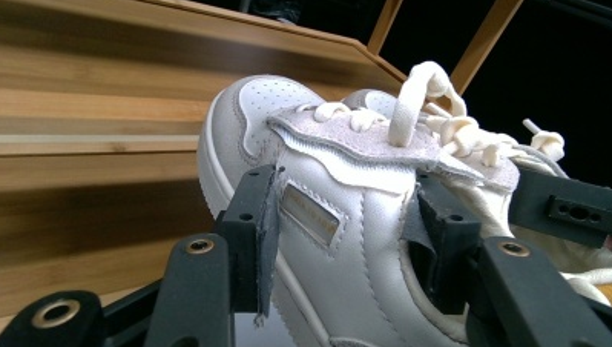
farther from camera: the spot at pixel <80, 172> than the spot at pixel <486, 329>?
yes

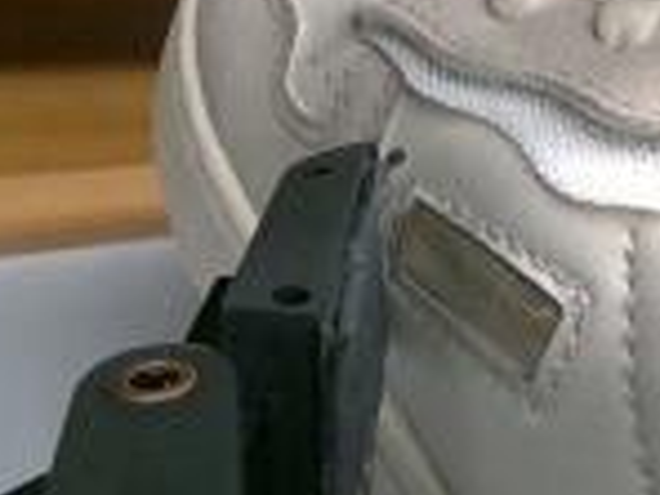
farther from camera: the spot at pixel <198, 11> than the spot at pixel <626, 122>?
yes

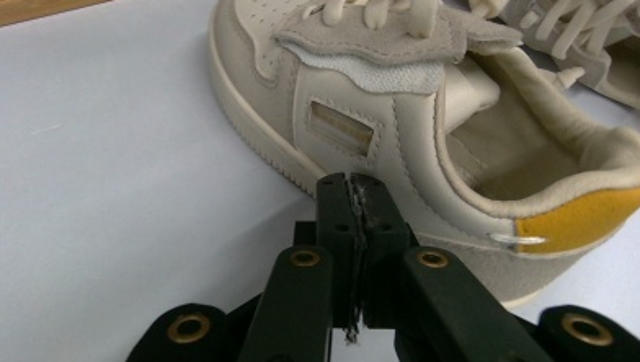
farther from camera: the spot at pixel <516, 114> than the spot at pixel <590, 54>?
no

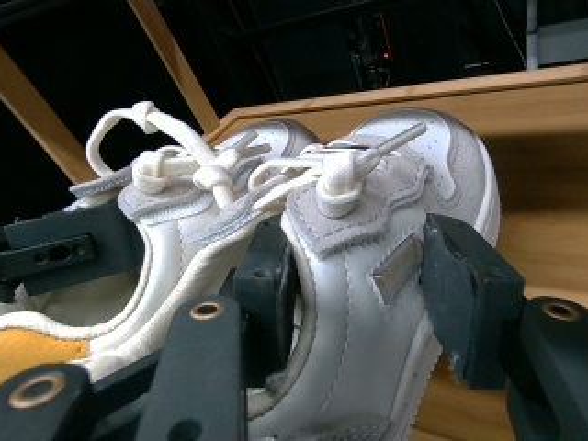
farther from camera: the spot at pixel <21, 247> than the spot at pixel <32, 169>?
no

